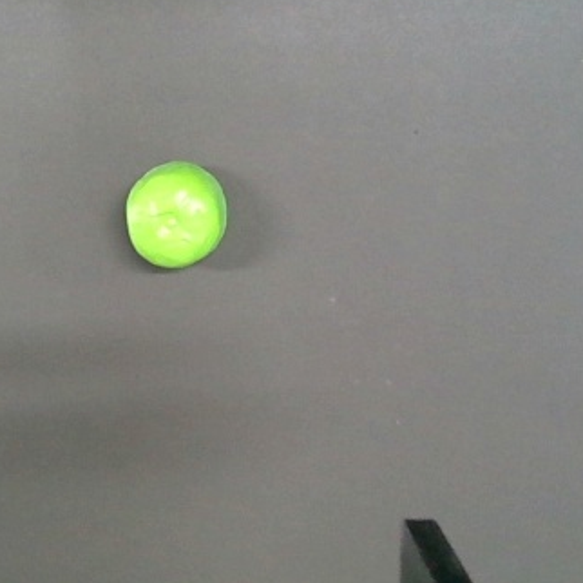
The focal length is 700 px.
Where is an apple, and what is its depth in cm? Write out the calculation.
Location: (176, 214)
Endpoints: (176, 162), (176, 268)
Size in the image = 268 - 162 = 106 px
True size ~ 7.8 cm
Depth = focal length * true size / size in the image = 700 * 7.8 / 106 = 51.5 cm
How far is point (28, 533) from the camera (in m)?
0.635
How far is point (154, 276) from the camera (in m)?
0.574
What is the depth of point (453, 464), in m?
0.612
